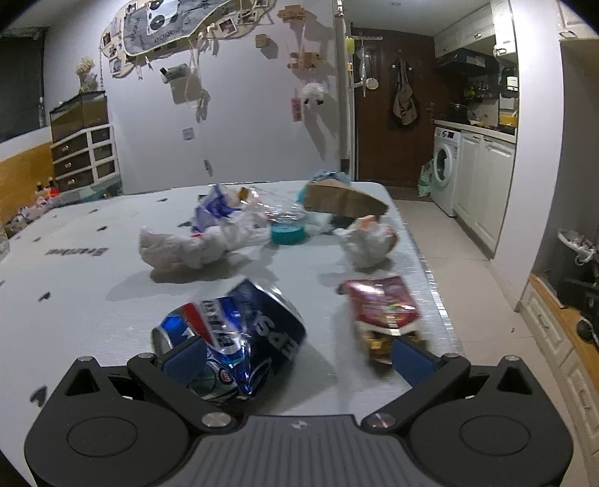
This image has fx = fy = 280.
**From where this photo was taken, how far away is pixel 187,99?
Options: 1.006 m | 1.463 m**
1.006 m

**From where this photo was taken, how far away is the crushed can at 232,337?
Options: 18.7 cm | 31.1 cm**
18.7 cm

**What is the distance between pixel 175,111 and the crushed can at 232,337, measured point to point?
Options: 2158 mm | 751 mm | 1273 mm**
1273 mm

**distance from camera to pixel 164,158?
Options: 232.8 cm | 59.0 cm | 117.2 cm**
117.2 cm

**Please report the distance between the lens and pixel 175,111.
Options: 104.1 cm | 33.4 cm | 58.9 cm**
104.1 cm

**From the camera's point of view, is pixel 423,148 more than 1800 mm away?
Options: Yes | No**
Yes

